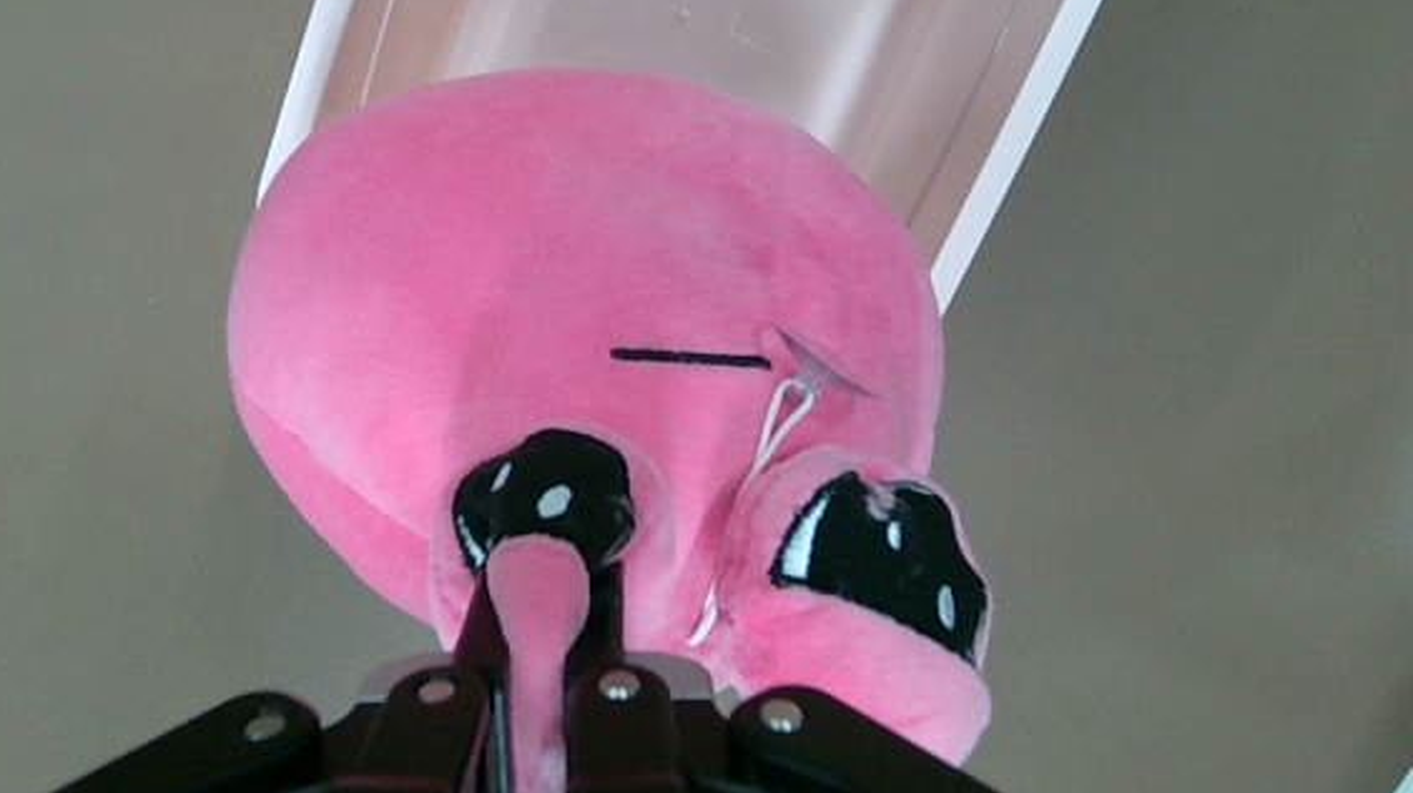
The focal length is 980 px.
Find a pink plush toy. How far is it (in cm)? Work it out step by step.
Location: (568, 322)
Edges: (294, 500), (939, 374)
Size in the image = sqrt((939 - 294)^2 + (500 - 374)^2) = 657 px
Actual size ≈ 14.3 cm
Distance from the camera = focal length * actual size / size in the image = 980 * 14.3 / 657 = 21.3 cm
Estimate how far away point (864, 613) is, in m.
0.162
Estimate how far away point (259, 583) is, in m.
0.523
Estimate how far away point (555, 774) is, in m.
0.121
